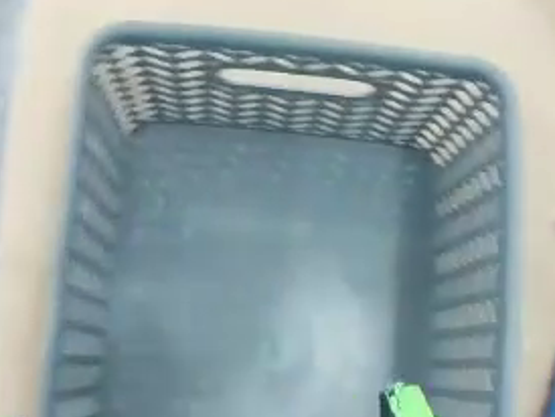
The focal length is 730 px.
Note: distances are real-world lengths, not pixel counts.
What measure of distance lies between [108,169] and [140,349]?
115 millimetres

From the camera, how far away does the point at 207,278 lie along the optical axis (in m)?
0.454

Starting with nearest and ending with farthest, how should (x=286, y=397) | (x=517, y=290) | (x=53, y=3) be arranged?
(x=517, y=290) < (x=286, y=397) < (x=53, y=3)

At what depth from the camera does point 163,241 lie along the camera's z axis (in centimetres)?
45.5

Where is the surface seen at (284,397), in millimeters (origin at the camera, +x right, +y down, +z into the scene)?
(5, 117, 443)

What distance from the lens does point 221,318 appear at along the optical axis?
1.476 ft

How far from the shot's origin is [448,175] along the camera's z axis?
0.452m

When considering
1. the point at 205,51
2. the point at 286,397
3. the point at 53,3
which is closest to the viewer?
the point at 205,51

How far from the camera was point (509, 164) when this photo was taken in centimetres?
35.8

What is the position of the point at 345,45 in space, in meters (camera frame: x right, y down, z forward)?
(0.035, -0.082, 0.362)

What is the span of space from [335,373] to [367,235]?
9.0 centimetres

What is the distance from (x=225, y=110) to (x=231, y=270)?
99 millimetres

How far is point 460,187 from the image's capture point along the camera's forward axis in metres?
0.429

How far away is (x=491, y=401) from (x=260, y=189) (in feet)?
0.655

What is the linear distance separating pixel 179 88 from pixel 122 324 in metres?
0.150

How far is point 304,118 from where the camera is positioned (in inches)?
17.84

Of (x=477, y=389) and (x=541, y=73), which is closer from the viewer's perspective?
(x=477, y=389)

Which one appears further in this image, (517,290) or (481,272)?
(481,272)

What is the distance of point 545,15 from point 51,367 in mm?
423

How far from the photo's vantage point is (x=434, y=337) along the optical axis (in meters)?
0.450

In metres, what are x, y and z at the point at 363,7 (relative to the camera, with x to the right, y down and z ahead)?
(0.062, -0.142, 0.503)

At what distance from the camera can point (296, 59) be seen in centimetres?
37.3

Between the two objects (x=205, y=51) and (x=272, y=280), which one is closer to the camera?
(x=205, y=51)
